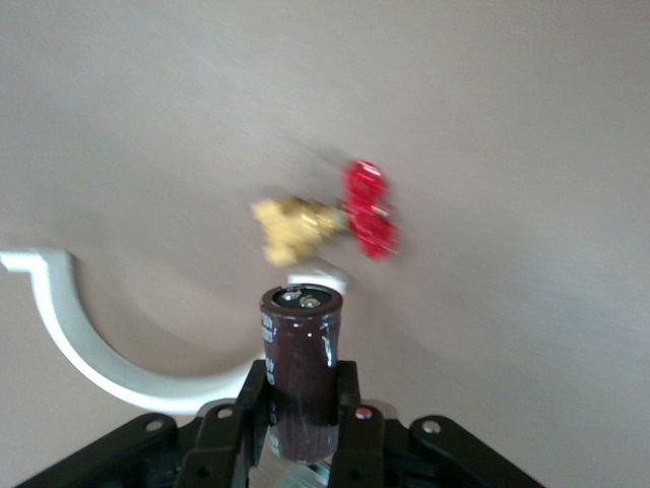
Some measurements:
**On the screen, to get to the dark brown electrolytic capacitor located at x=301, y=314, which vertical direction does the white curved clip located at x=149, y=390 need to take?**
up

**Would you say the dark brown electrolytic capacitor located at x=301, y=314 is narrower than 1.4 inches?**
yes

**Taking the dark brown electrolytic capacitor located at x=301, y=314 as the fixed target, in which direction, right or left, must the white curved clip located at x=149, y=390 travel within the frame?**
right

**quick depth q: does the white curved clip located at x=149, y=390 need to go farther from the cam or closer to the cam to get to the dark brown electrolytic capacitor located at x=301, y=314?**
closer

